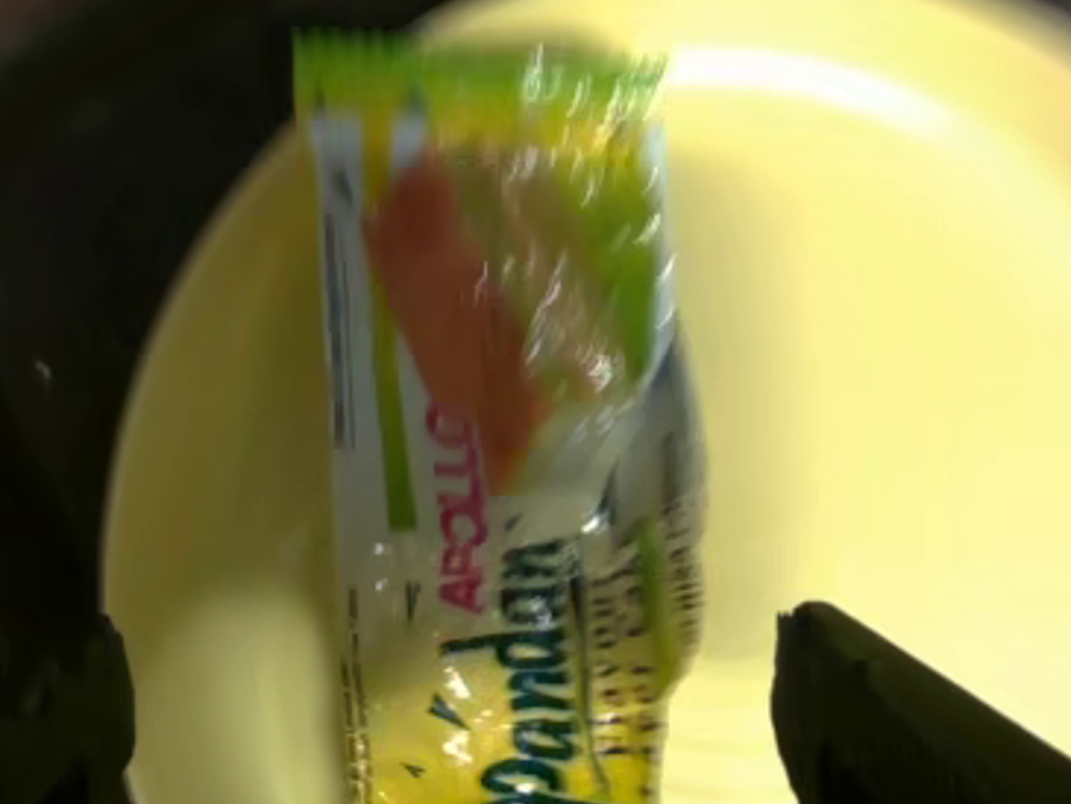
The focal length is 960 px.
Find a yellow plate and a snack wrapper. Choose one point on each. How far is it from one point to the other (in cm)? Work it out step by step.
Yellow plate: at (1016, 306), depth ≈ 15.5 cm
Snack wrapper: at (514, 447), depth ≈ 14.1 cm
Gap across the image ≈ 8.6 cm
Depth gap = 15.5 - 14.1 = 1.4 cm
Distance = √(gap across the image² + depth gap²) = √(8.6² + 1.4²) = 8.7 cm
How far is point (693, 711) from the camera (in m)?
0.15
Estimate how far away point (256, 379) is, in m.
0.14
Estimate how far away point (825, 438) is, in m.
0.15
